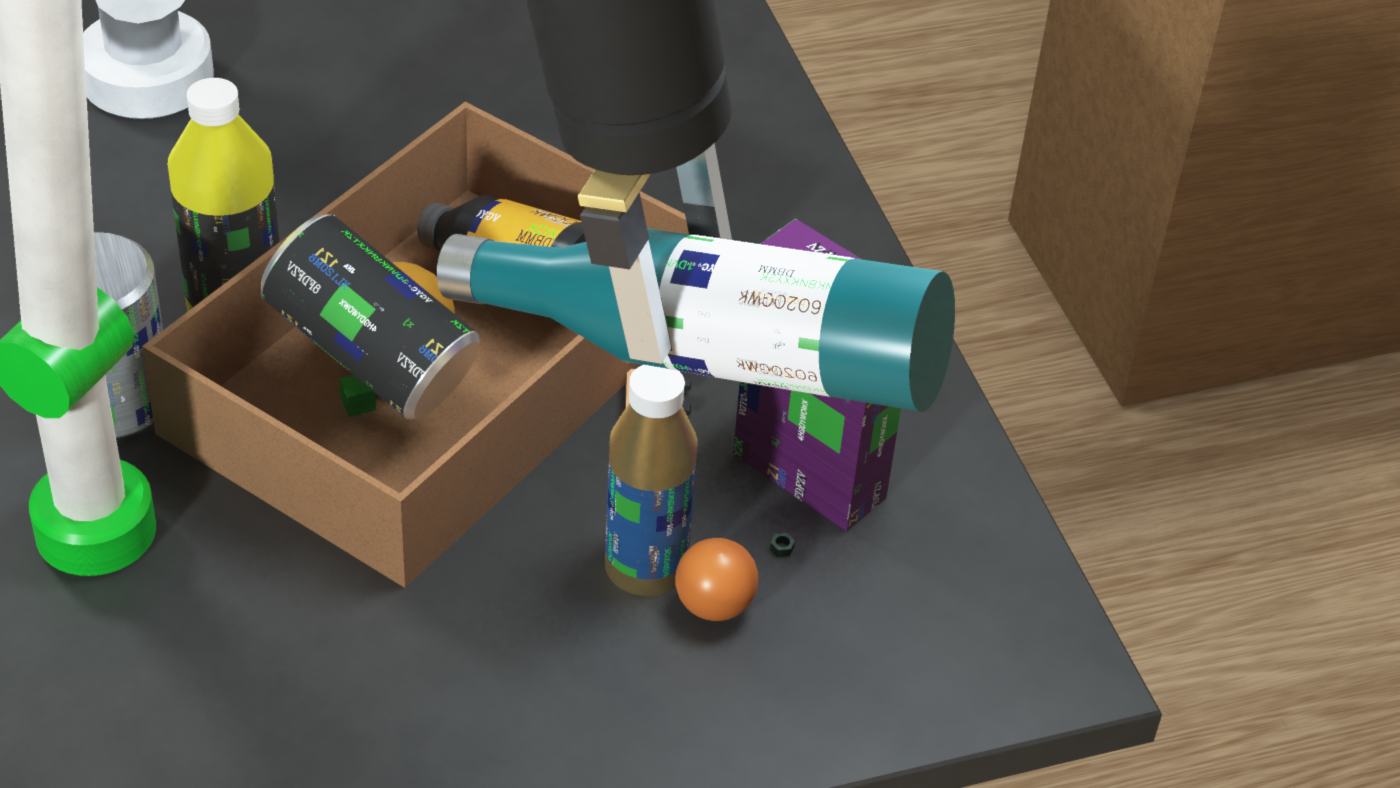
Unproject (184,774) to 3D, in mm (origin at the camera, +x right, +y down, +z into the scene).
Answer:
(-279, 206, 1301)

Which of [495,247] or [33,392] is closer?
[495,247]

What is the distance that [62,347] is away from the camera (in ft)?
4.194

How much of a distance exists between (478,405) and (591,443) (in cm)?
7.6

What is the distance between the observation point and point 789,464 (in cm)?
145.4

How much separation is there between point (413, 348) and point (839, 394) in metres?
0.438

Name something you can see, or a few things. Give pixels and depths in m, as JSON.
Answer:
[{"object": "can", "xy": [369, 316], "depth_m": 1.398}]

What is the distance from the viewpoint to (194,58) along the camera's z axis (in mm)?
1683

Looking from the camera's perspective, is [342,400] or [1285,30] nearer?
[342,400]

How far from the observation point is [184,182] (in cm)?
145.8

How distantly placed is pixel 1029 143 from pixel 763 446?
1.169 meters

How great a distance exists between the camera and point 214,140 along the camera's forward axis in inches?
56.93

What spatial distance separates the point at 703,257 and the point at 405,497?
0.379 m

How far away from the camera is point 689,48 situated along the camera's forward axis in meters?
0.935

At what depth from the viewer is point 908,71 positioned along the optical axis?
9.284ft

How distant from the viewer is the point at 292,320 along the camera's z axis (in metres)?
1.425

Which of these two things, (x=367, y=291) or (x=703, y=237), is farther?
(x=367, y=291)

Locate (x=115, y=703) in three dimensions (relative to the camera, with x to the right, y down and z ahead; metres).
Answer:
(-0.324, 0.171, 1.332)
